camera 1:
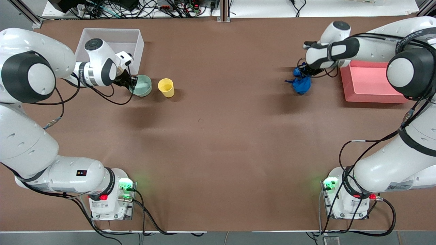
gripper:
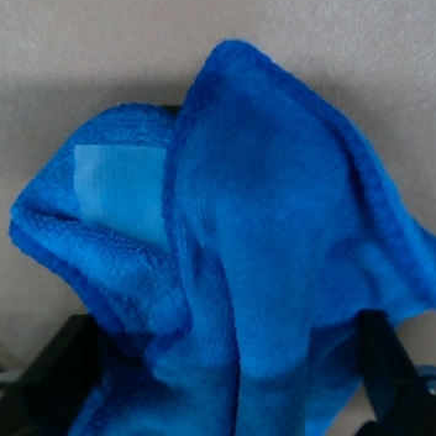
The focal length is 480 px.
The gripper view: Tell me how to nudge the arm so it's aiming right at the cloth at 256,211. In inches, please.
Translate 0.4 in to the right and 2.0 in up.
